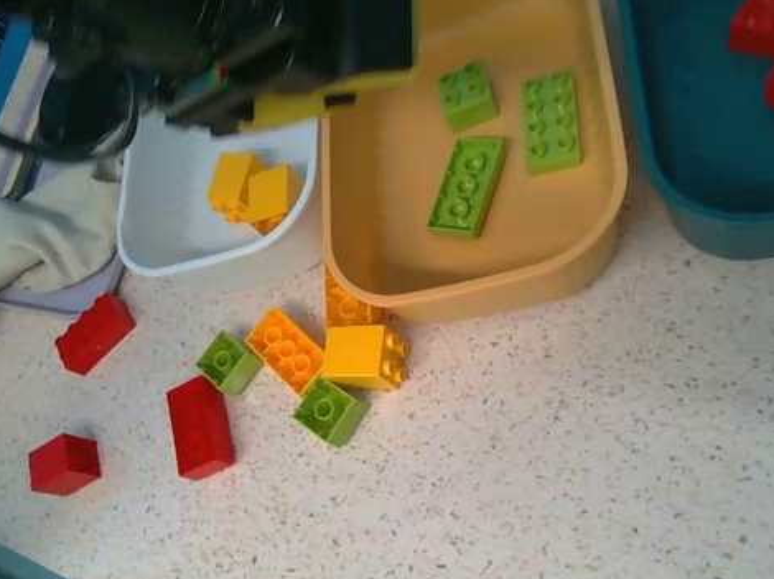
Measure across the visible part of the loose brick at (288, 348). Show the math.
Actual size ~ 3.2 cm
Edges: (270, 367), (305, 332)
Size in pixels = sqrt((305 - 270)**2 + (367 - 332)**2) = 49 px
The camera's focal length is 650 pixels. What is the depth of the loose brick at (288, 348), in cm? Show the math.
Distance from the camera = focal length * actual size / size in pixels = 650 * 3.2 / 49 = 42.4 cm
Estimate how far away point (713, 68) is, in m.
0.359
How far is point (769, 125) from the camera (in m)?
0.338
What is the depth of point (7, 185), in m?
0.646
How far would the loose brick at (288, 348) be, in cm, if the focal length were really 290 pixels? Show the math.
Distance from the camera = focal length * actual size / size in pixels = 290 * 3.2 / 49 = 18.9 cm
